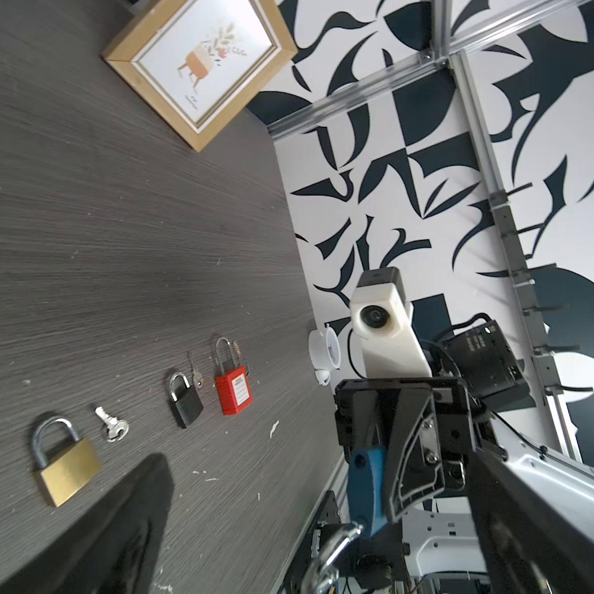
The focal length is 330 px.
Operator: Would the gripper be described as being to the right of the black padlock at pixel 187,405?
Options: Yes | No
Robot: Yes
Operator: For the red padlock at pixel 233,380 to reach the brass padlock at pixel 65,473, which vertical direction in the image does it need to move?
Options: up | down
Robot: down
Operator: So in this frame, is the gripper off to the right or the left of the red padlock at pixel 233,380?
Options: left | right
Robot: right
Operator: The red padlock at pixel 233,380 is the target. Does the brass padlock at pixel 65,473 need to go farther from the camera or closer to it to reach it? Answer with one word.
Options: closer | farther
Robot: farther
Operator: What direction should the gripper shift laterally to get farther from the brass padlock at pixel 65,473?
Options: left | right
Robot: right
